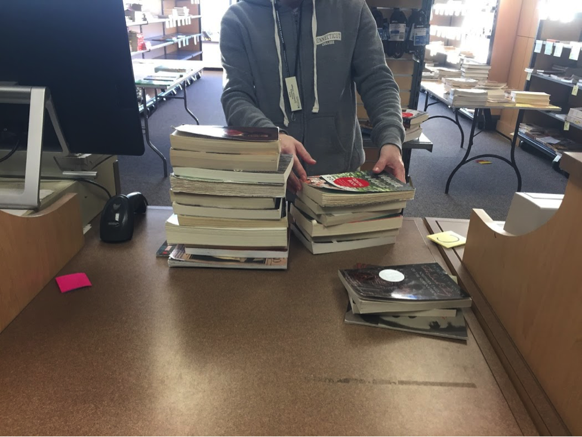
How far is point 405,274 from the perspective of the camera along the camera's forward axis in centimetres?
82

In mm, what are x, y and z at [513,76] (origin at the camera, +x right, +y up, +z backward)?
(2606, 1666, -5156)

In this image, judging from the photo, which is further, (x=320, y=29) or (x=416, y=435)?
(x=320, y=29)

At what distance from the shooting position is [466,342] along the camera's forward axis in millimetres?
723

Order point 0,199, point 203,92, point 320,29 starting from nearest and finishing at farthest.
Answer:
point 0,199 < point 320,29 < point 203,92

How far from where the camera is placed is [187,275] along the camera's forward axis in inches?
35.3

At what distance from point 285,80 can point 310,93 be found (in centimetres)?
9

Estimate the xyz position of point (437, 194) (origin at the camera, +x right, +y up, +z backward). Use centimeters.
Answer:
(116, 19, -351)

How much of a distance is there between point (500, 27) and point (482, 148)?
1648 mm

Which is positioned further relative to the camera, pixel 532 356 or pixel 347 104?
pixel 347 104

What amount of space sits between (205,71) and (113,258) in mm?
9232

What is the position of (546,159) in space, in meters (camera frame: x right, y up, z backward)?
(2.52, 0.58, -4.35)

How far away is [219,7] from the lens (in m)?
9.42

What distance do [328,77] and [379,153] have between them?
38cm

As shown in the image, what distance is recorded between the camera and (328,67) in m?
1.39

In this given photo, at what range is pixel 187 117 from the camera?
5777 millimetres

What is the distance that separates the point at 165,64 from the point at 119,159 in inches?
46.0

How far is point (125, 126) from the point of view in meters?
0.96

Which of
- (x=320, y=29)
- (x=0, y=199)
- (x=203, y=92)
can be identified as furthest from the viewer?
(x=203, y=92)

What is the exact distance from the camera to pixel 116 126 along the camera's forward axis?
961 mm

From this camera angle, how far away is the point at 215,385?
624 mm

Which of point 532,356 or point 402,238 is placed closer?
point 532,356

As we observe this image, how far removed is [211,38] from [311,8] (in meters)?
9.27
